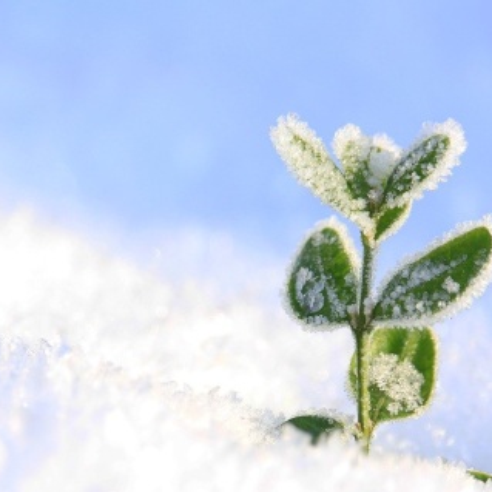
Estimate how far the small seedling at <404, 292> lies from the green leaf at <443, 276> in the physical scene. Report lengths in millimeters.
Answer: 6 millimeters
